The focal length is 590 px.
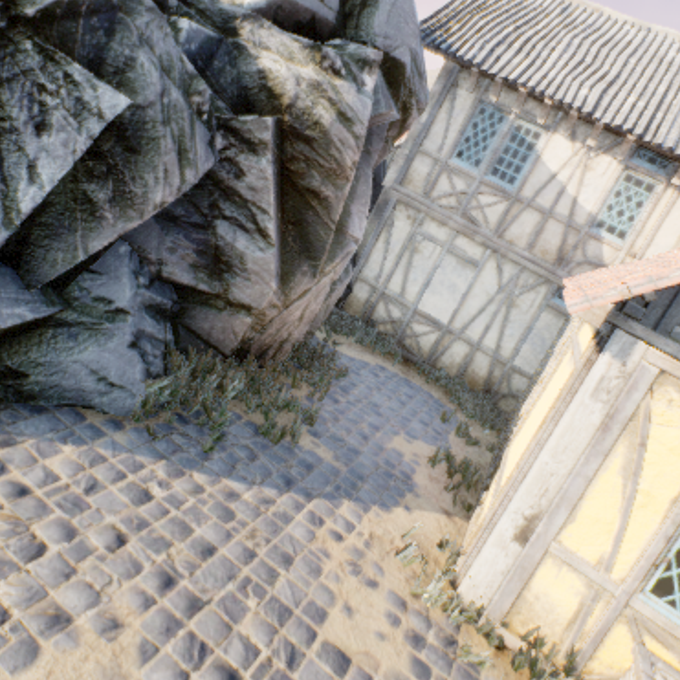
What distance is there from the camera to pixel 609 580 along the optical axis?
5322 millimetres

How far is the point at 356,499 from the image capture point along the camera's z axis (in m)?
6.69

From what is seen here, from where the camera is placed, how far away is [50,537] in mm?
4364

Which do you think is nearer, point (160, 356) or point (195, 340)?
point (160, 356)

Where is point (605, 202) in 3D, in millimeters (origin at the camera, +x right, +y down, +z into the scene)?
(4983, -2613, 10577)

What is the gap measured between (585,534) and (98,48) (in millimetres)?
6433

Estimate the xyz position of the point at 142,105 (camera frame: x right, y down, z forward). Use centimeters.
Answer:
(-200, -238, 569)

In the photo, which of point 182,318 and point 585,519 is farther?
point 182,318

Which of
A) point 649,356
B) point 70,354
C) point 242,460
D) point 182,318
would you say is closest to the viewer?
point 649,356

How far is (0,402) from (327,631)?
3.33m

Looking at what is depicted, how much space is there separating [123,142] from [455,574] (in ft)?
17.6

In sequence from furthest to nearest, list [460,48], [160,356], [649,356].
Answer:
[460,48]
[160,356]
[649,356]

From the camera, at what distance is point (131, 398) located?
6.07m

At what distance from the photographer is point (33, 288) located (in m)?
5.45

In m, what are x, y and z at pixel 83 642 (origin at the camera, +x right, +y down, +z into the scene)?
(-1.52, 1.76, 3.84)

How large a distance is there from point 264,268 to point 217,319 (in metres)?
0.91

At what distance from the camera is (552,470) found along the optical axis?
538 cm

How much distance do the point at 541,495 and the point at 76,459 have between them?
403 cm

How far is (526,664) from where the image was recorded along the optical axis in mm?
5412

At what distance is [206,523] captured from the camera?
523cm

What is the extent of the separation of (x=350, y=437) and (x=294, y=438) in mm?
1122

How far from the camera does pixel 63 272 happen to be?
5542 mm

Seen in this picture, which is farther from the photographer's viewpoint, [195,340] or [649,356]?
[195,340]
